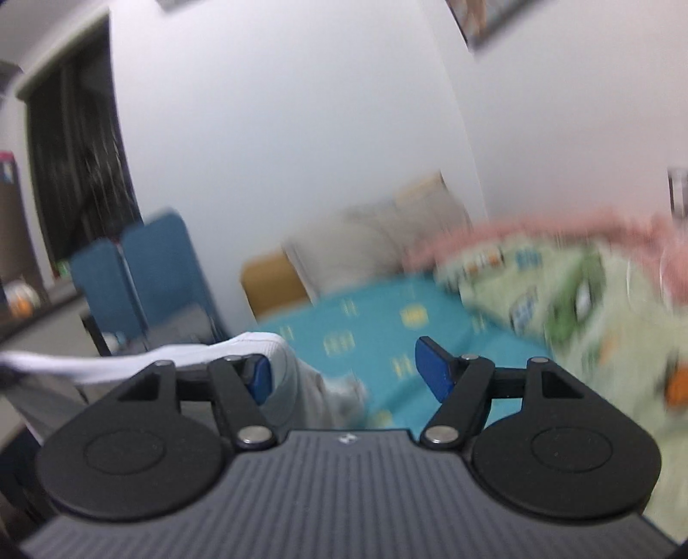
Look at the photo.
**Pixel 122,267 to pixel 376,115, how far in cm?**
138.9 cm

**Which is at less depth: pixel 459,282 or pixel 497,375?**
pixel 497,375

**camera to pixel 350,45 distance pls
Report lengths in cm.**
118.1 cm

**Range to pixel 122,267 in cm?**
128.3 cm

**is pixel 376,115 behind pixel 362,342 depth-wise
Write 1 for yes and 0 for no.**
1

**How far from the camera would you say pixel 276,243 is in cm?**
133.2 cm

